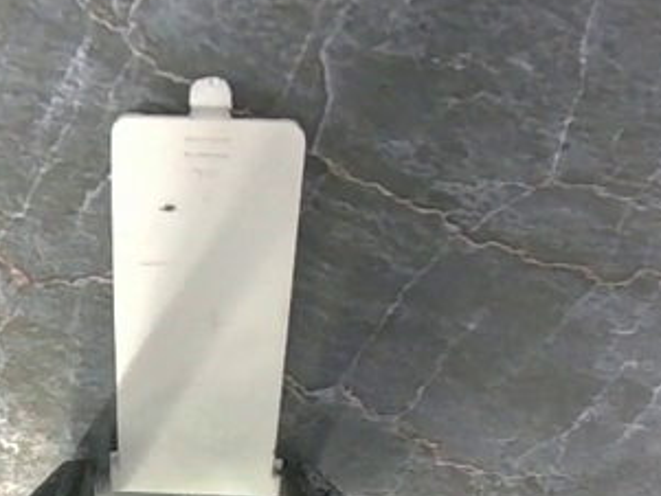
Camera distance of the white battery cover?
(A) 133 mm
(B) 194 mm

(A) 133 mm

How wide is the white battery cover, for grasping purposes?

25 mm

